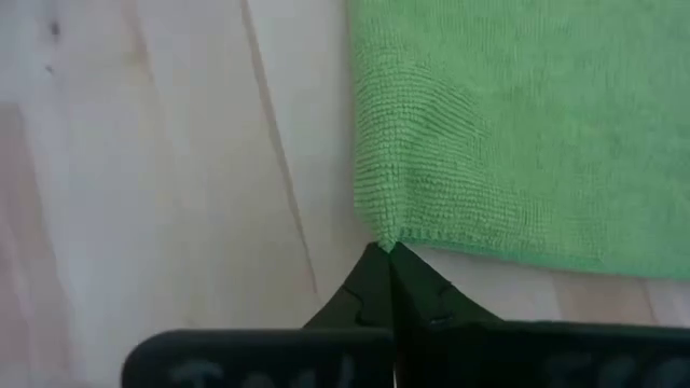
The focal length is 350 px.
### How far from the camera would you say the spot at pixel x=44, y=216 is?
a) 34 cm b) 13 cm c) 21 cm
b) 13 cm

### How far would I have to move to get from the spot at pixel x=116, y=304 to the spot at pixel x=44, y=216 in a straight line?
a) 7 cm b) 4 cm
b) 4 cm

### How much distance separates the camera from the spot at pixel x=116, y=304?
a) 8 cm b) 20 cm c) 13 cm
c) 13 cm

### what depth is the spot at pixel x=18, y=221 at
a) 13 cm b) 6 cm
a) 13 cm

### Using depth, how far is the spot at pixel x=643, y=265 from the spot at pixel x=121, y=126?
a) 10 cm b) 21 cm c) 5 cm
b) 21 cm

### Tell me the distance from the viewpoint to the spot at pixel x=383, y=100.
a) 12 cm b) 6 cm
a) 12 cm

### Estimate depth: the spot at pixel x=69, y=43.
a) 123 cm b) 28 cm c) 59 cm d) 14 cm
d) 14 cm

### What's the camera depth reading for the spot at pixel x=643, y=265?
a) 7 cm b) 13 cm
b) 13 cm

